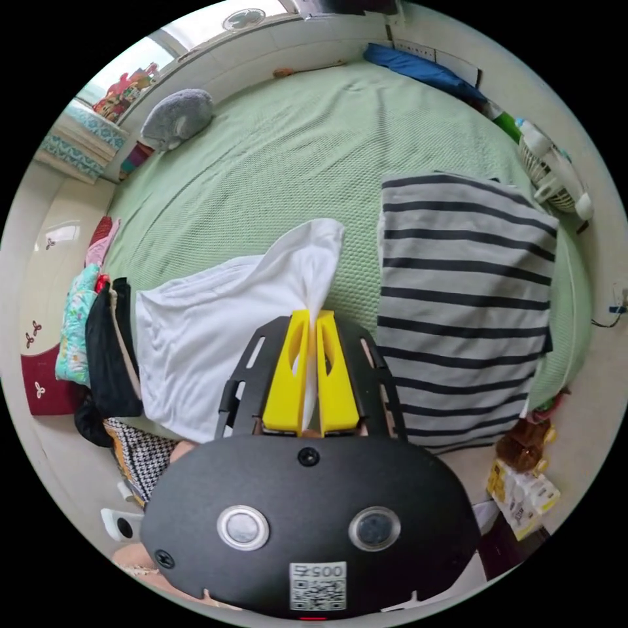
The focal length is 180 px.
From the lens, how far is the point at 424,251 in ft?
0.55

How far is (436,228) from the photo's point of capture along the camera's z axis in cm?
15.9

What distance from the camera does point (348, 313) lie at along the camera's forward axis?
0.23 metres

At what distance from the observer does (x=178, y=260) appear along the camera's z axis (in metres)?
0.33

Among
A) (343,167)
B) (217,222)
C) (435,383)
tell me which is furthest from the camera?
(217,222)

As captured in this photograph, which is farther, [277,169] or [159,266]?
[159,266]

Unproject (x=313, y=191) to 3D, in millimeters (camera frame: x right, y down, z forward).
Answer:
(-5, -205, 255)

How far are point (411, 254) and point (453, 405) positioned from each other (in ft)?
0.60

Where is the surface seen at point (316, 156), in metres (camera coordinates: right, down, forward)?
(0.002, -0.304, 0.264)

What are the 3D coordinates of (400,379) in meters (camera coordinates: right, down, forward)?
(0.097, 0.070, 0.190)

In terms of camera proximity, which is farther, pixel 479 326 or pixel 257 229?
pixel 257 229

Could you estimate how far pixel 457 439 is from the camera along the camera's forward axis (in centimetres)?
17.0

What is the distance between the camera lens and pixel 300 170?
10.53 inches

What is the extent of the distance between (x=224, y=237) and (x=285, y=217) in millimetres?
129

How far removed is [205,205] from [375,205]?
14.13 inches

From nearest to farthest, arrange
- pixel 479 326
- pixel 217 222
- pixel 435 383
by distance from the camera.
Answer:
1. pixel 479 326
2. pixel 435 383
3. pixel 217 222

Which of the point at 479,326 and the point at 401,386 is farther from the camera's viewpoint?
the point at 401,386

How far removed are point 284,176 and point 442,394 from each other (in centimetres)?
41.3

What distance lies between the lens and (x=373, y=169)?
23.2 cm

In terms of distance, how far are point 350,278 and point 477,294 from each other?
5.94 inches

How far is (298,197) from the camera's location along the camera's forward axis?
0.26 meters

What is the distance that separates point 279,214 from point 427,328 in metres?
0.27

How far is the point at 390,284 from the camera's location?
193 mm
